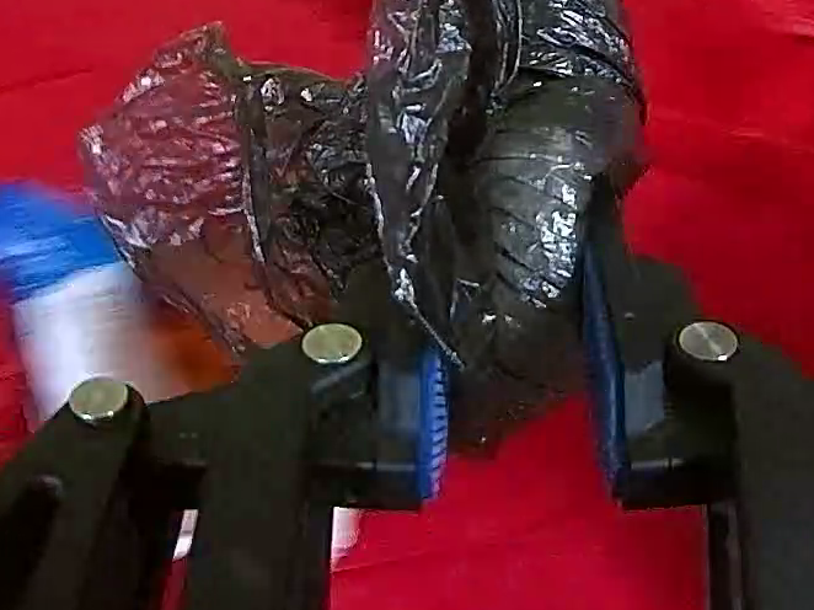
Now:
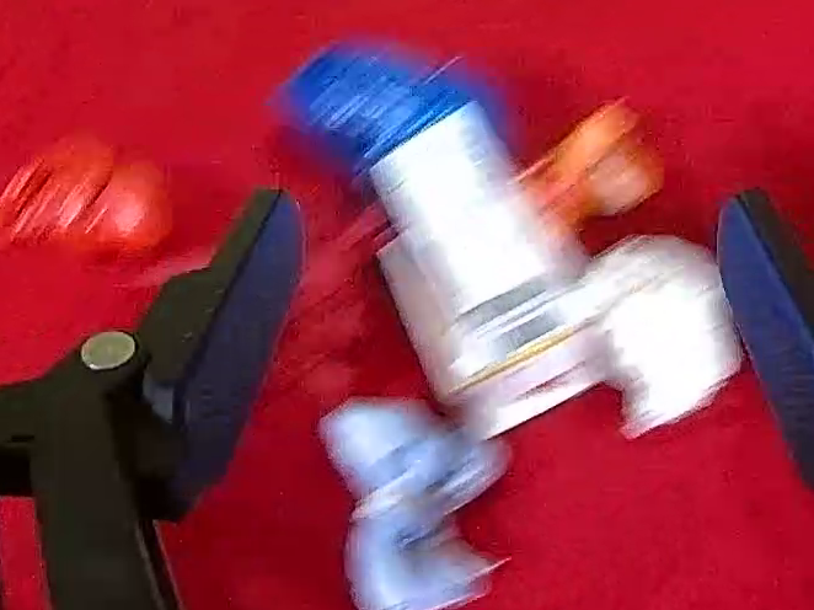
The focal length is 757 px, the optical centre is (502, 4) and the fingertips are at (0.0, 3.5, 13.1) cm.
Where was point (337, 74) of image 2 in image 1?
[8, 211]
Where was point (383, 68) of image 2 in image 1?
[44, 214]
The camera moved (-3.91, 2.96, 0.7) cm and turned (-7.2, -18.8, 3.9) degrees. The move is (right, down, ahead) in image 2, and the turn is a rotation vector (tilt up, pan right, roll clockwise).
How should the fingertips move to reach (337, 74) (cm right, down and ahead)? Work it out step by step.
Same point in image 1: (8, 211)
Lens distortion: too large to triangulate
Depth by eye ~ 32.5 cm
Right of the camera = (x - centre x) * depth / focal length = (337 - 502) * 32.5 / 757 = -7.1 cm
Down from the camera = (y - centre y) * depth / focal length = (74 - 4) * 32.5 / 757 = 3.0 cm
From the fingertips = (right, down, depth) - fingertips = (-7.1, 3.0, 32.5) - (0.0, 3.5, 13.1) = (-7.1, -0.5, 19.4) cm
Is that point where the fingertips would close? no
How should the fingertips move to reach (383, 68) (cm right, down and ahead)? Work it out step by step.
Same point in image 1: (44, 214)
Lens distortion: too large to triangulate
Depth by eye ~ 33.6 cm
Right of the camera = (x - centre x) * depth / focal length = (383 - 502) * 33.6 / 757 = -5.3 cm
Down from the camera = (y - centre y) * depth / focal length = (68 - 4) * 33.6 / 757 = 2.8 cm
From the fingertips = (right, down, depth) - fingertips = (-5.3, 2.8, 33.6) - (0.0, 3.5, 13.1) = (-5.3, -0.7, 20.5) cm
Is that point where the fingertips would close? no
